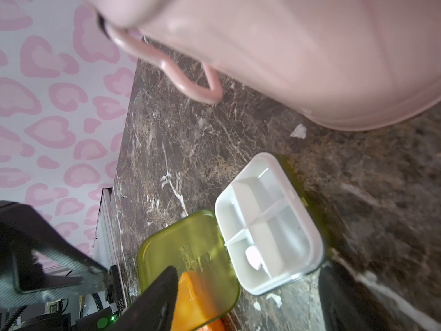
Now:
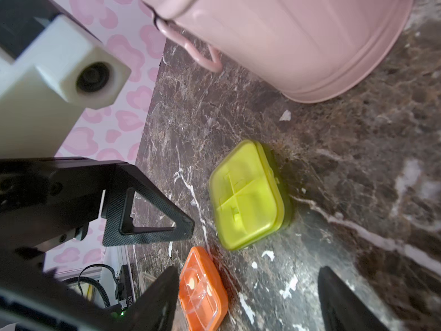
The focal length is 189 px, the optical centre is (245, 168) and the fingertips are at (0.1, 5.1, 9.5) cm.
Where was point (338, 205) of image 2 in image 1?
[370, 263]
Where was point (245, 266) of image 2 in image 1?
[245, 304]
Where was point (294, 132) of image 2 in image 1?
[311, 155]
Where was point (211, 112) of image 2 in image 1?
[202, 111]
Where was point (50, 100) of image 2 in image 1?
out of view
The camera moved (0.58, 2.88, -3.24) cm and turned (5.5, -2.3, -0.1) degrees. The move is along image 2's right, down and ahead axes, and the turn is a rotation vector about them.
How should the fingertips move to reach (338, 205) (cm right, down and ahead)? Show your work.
Match in image 1: (370, 263)
Lens distortion: small
Corrected for the turn = (370, 263) rotated by (-5.5, 2.3, 0.1) degrees = (389, 290)
Shift in y = 290 − 205 = 85 px
Pixels from centre = 290 − 168 = 122 px
Depth = (focal length × move down − pixels from centre × move ahead) ÷ shift = (189 × 2.88 − 122 × (-3.24)) ÷ 85 = (544.32 − (-395.28)) ÷ 85 = 939.6 ÷ 85 = 11.1 cm
Right of the camera ≈ 5.4 cm
Down from the camera ≈ 2.0 cm
Offset = (right, down, depth) − fingertips = (5.4, 2.0, 11.1) − (0.1, 5.1, 9.5) = (5.3, -3.1, 1.6) cm
Would closing now pinch that exact spot? no
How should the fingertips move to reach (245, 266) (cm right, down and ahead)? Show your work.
Match in image 1: (245, 304)
Lens distortion: small
Corrected for the turn = (245, 304) rotated by (-5.5, 2.3, 0.1) degrees = (253, 334)
Shift in y = 334 − 266 = 68 px
Pixels from centre = 334 − 168 = 166 px
Depth = (focal length × move down − pixels from centre × move ahead) ÷ shift = (189 × 2.88 − 166 × (-3.24)) ÷ 68 = (544.32 − (-537.84)) ÷ 68 = 1082.16 ÷ 68 = 15.9 cm
Right of the camera ≈ -0.1 cm
Down from the camera ≈ 7.7 cm
Offset = (right, down, depth) − fingertips = (-0.1, 7.7, 15.9) − (0.1, 5.1, 9.5) = (-0.2, 2.6, 6.4) cm
Would closing now pinch that exact spot? no
